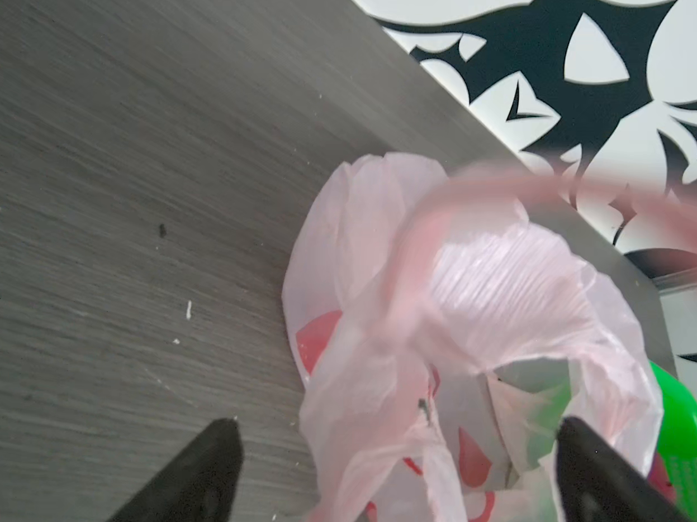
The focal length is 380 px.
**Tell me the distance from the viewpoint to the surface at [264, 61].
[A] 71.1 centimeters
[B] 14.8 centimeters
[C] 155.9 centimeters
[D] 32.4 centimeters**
[D]

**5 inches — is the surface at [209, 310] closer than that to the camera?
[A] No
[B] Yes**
[A]

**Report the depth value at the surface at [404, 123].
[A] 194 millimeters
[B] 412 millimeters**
[B]

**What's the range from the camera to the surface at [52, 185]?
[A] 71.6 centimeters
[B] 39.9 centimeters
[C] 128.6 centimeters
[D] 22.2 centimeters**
[D]

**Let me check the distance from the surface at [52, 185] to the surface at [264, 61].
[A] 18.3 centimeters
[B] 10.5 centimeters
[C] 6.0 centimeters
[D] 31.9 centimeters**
[A]

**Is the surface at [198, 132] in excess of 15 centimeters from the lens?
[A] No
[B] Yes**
[B]

